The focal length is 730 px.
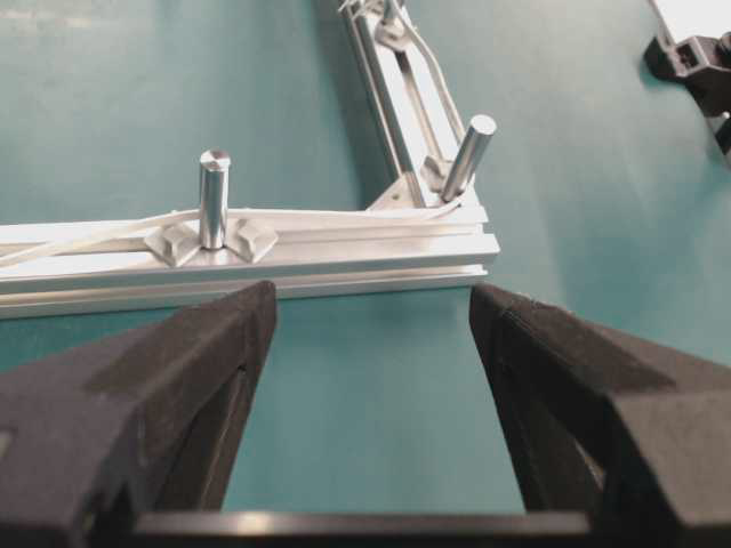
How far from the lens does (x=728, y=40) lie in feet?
1.744

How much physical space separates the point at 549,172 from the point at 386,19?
0.141 m

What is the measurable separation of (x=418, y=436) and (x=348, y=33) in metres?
0.292

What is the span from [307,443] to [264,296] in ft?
0.596

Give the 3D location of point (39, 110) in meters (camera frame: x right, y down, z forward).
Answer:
(-0.176, -0.090, 0.406)

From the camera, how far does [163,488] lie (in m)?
0.125

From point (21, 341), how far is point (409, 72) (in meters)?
0.274

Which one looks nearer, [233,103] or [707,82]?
[233,103]

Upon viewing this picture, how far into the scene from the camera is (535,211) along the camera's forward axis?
43.6 centimetres

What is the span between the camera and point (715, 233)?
45.7 cm

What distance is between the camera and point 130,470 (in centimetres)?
9.1

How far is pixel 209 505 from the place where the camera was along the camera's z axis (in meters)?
0.124

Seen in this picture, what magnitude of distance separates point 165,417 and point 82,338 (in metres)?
0.249

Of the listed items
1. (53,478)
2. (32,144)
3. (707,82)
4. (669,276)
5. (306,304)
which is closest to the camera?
(53,478)

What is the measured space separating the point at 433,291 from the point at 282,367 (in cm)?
9.4

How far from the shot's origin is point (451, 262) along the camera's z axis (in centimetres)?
37.3

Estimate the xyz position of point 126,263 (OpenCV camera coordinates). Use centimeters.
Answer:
(-10.1, -0.3, 32.3)

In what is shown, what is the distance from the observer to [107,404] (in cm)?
9.2

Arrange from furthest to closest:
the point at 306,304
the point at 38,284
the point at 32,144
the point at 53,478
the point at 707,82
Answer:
the point at 707,82
the point at 32,144
the point at 306,304
the point at 38,284
the point at 53,478

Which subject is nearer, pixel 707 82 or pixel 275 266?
pixel 275 266

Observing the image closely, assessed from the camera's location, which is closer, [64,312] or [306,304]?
[64,312]

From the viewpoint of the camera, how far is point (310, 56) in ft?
1.574

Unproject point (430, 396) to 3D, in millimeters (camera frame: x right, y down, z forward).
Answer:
(37, 61, 347)
